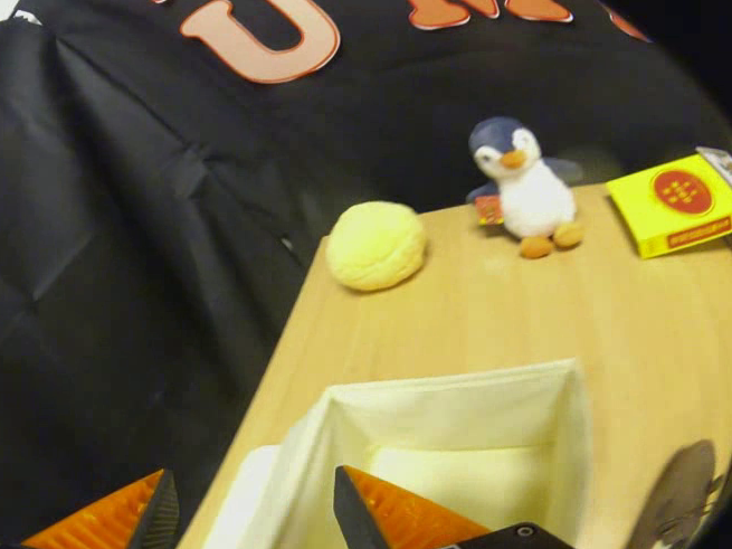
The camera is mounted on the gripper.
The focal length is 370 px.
1. How far is the small toy penguin at (x=524, y=188) from me, looking through this camera? (in centimeters) Just the number.
49.5
2. how far away is the storage box at (x=415, y=434) from the camera in this shot
(in centimeters) Just the number.
30.7
3. the camera and the spot at (x=415, y=454) more than 76 centimetres apart?
no
4. For this image, determine the depth of the round yellow plush ball at (x=376, y=245). (in centimeters) Just the number.
55.0
5. What's the front-to-back distance from the spot at (x=332, y=349) to the spot at (x=146, y=94), relative to the camera? (in centimeters) Just the number.
19.3
6. Is the spot at (x=17, y=401) nearer to the point the photo was taken from than the spot at (x=500, y=450)?
no
7. How far into the scene is the spot at (x=210, y=415), counting from the camera? (in centimeters) Just the number.
84.8
